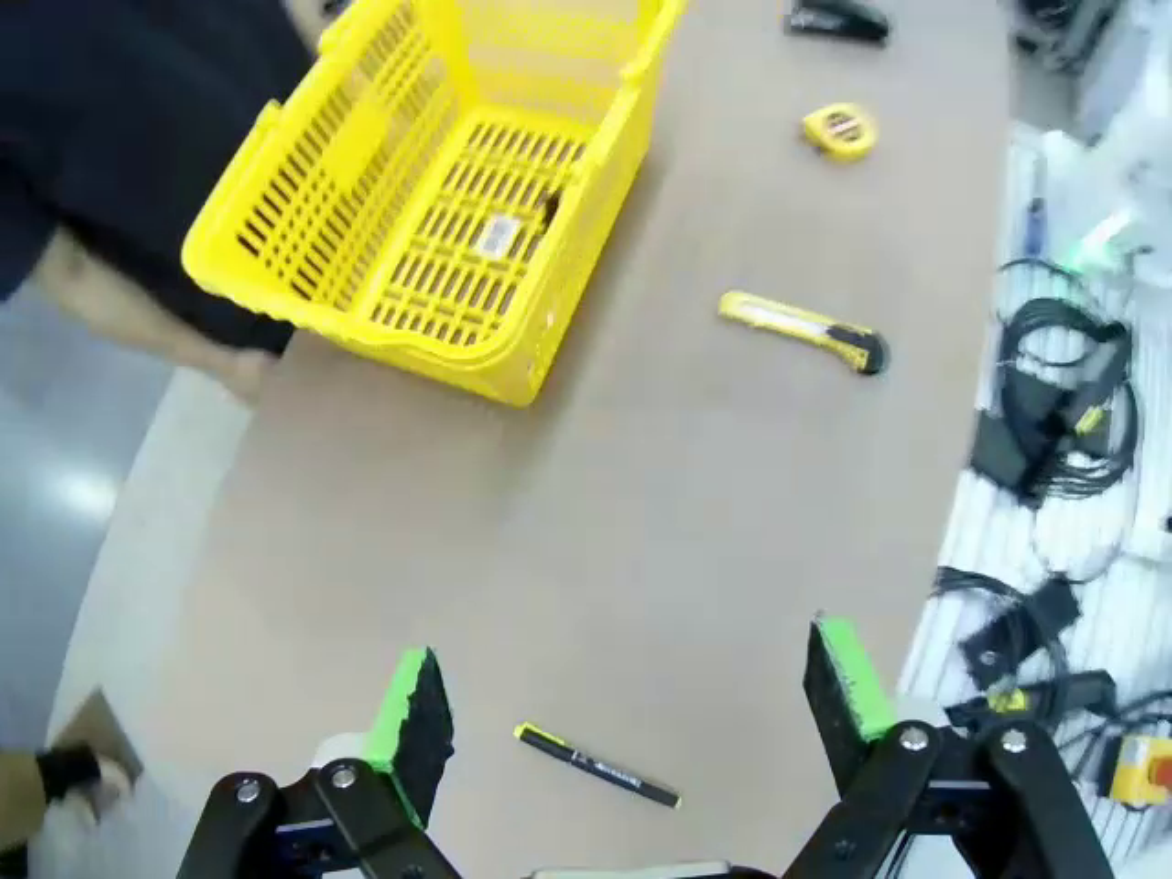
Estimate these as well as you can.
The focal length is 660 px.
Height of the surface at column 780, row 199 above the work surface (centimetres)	0.0
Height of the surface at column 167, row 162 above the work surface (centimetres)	13.7
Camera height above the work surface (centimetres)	49.7
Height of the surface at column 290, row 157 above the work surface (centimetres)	15.8
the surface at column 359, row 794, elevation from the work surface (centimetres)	40.1
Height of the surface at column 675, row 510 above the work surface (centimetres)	0.0
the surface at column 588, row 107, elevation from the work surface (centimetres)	4.0
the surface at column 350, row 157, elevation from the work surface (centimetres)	10.8
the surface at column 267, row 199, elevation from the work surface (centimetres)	15.3
